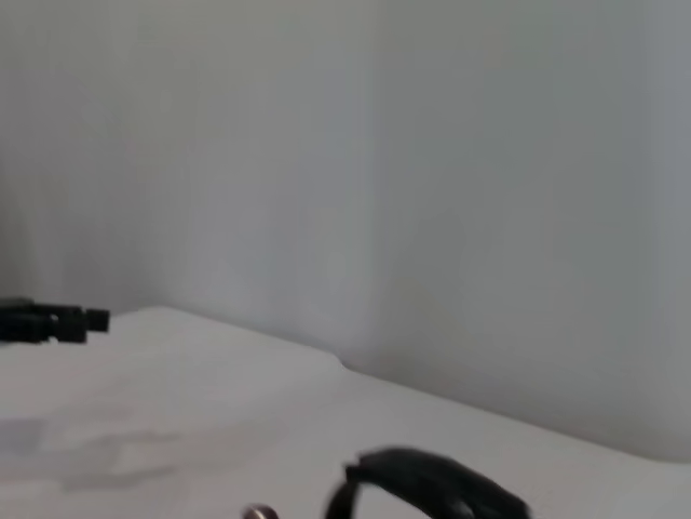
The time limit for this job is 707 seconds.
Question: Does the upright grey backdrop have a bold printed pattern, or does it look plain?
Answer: It looks plain, with only soft changes in shading.

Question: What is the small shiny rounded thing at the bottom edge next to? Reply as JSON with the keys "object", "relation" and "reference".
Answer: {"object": "small shiny rounded thing", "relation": "next to", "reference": "curved black object"}

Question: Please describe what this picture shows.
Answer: A mostly empty white surface in front of a plain grey backdrop, with a black object poking in at the left and a curved black object and a small shiny rounded thing at the bottom edge.

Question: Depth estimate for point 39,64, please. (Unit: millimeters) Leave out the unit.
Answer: 1162

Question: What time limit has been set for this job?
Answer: 707 seconds

